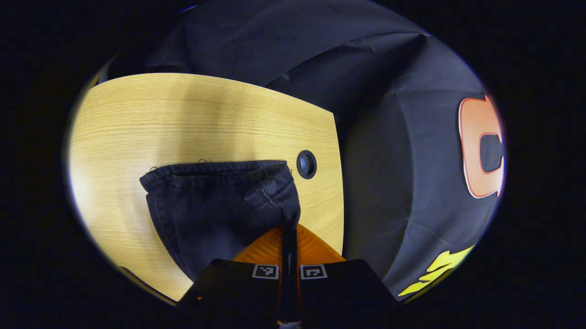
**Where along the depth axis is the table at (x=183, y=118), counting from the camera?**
12.5 cm.

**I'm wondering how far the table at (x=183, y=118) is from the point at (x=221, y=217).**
13.6 cm.

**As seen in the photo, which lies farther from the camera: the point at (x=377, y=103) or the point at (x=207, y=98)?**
The point at (x=377, y=103).

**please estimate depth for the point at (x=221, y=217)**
14.0 cm.

